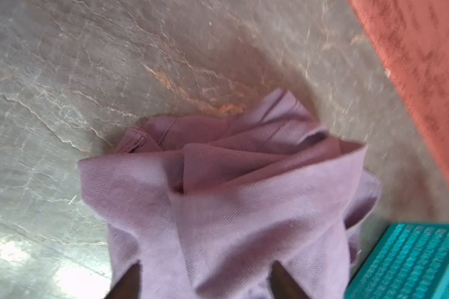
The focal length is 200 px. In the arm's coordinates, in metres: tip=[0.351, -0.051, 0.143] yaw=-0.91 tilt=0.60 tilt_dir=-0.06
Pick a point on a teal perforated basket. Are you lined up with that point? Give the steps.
Teal perforated basket: at (419, 292)
Spot straight below the gripper: (167, 220)
Offset right in the picture ~ 0.344 m
Offset up in the picture ~ -0.131 m
Picture right, in the arm's axes = (cos(yaw), sin(yaw)) = (cos(-0.91), sin(-0.91)) = (0.614, -0.790)
Picture up, in the arm's axes = (-sin(yaw), cos(yaw)) = (0.790, 0.614)
Move = offset right * picture right + offset up * picture up = 0.344 * (0.614, -0.790) + (-0.131) * (0.790, 0.614) = (0.108, -0.352) m
New position = tip + move = (0.351, -0.051) + (0.108, -0.352) = (0.459, -0.403) m
Distance to move = sqrt(0.108**2 + (-0.352)**2) = 0.368 m
Lined up (within 0.02 m)? 0.368 >= 0.02, so no
